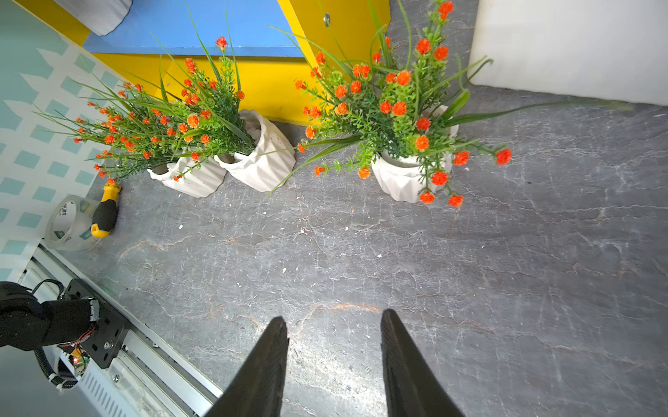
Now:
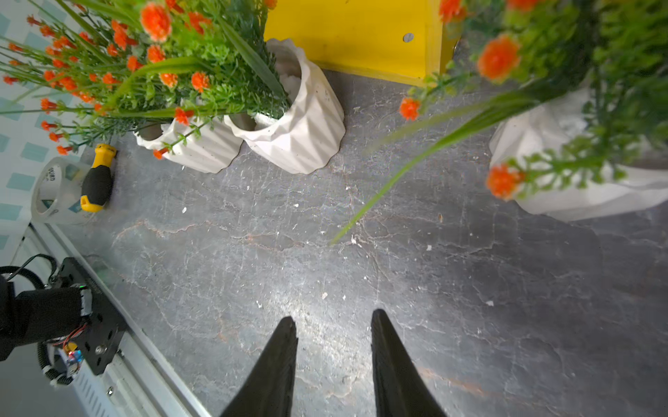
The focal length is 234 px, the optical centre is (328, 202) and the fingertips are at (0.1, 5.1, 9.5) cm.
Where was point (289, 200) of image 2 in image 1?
[259, 210]
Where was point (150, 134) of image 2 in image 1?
[159, 171]
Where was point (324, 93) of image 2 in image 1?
[276, 139]
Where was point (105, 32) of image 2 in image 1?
[144, 113]
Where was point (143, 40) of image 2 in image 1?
[175, 120]
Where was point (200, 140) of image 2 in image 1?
[196, 173]
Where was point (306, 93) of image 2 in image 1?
[264, 140]
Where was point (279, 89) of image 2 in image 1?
[247, 139]
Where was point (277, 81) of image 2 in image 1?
[246, 135]
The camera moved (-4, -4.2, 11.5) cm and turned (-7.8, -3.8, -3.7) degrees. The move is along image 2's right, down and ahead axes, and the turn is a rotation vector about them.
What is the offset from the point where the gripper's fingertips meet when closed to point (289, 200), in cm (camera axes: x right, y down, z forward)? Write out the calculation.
In image 1: (259, 210)
Lens distortion: small
Without the rotation = (259, 210) rotated by (7.8, 3.8, 3.7) degrees = (276, 174)
Parallax in y = 174 − 200 = -26 px
Pixels from centre = 174 − 202 = -28 px
Depth = (focal length × move down − pixels from centre × move ahead) ÷ parallax = (234 × (-4.2) − (-28) × 11.5) ÷ (-26) = (-982.8 − (-322)) ÷ (-26) = -660.8 ÷ (-26) = 25.4 cm
Right of the camera = (x − centre x) × depth ÷ focal length = (289 − 328) × 25.4 ÷ 234 = -4.2 cm
Down from the camera = (y − centre y) × depth ÷ focal length = (200 − 202) × 25.4 ÷ 234 = -0.2 cm
Offset = (right, down, depth) − fingertips = (-4.2, -0.2, 25.4) − (0.1, 5.1, 9.5) = (-4.3, -5.3, 15.9) cm
If I closed now, would that point be between the fingertips? no
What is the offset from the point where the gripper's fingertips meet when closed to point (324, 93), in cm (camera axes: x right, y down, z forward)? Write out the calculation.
In image 1: (276, 139)
Lens distortion: small
Without the rotation = (276, 139) rotated by (7.8, 3.8, 3.7) degrees = (295, 101)
Parallax in x = 295 − 324 = -29 px
Pixels from centre = 295 − 328 = -33 px
Depth = (focal length × move right − pixels from centre × move ahead) ÷ parallax = (234 × (-4) − (-33) × 11.5) ÷ (-29) = (-936 − (-379.5)) ÷ (-29) = -556.5 ÷ (-29) = 19.2 cm
Right of the camera ≈ -0.4 cm
Down from the camera ≈ -8.3 cm
Offset = (right, down, depth) − fingertips = (-0.4, -8.3, 19.2) − (0.1, 5.1, 9.5) = (-0.5, -13.4, 9.7) cm
If I closed now, would that point be between the fingertips? no
